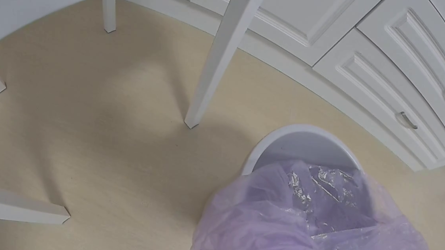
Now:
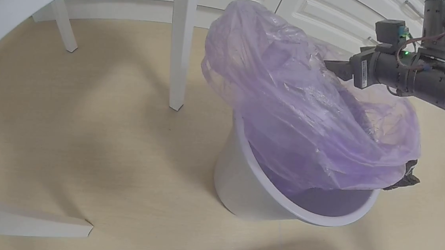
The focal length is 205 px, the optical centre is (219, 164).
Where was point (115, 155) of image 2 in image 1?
[114, 153]
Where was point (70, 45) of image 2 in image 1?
[109, 24]
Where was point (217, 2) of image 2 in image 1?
[266, 31]
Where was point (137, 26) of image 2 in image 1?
[181, 28]
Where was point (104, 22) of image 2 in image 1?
[150, 13]
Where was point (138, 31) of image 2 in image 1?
[179, 33]
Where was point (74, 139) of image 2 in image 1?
[80, 122]
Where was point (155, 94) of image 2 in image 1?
[174, 104]
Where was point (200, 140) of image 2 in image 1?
[202, 166]
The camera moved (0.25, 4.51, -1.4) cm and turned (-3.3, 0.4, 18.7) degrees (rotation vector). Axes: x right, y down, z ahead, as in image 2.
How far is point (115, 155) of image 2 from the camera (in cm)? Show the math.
Match in image 1: (114, 153)
Lens distortion: too large to triangulate
Depth by eye: about 40.3 cm
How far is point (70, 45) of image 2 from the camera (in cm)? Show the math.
Match in image 1: (109, 24)
Lens distortion: too large to triangulate
Depth by eye: about 43.6 cm
